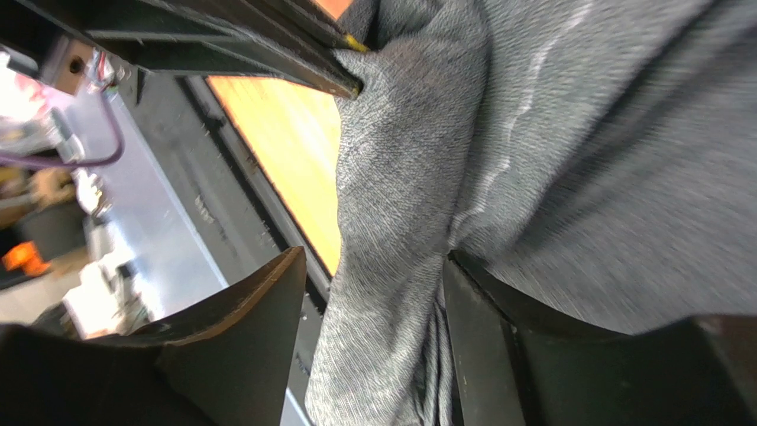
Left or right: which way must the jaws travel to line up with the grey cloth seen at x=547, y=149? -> Should be right.
